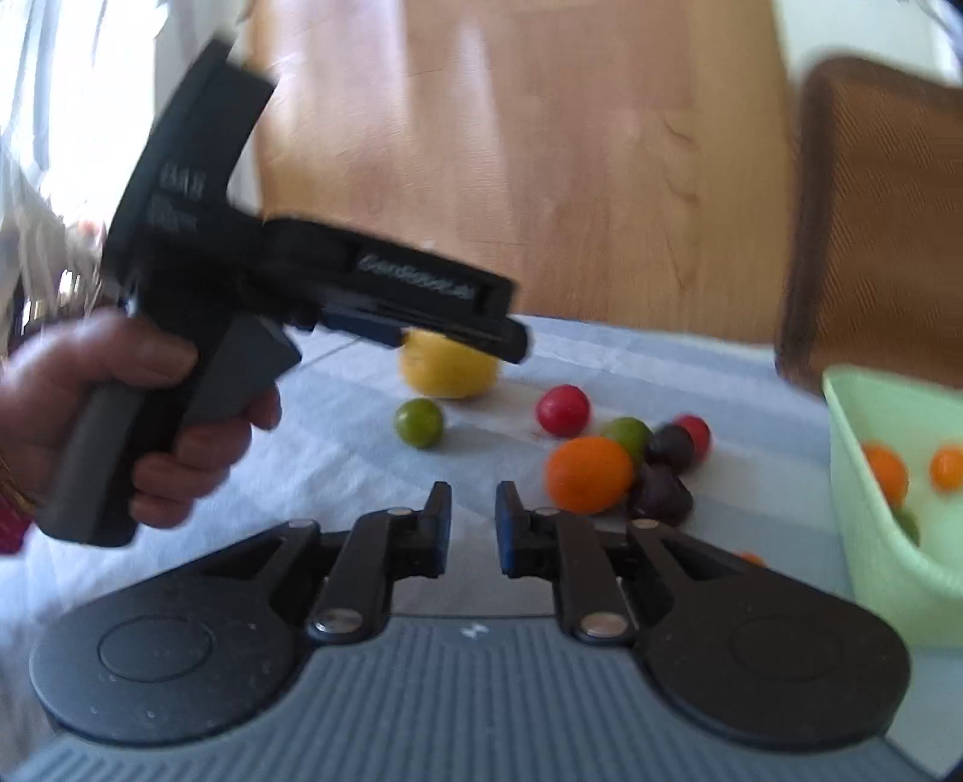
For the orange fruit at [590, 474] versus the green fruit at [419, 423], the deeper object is the green fruit.
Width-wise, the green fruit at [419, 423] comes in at 28 mm.
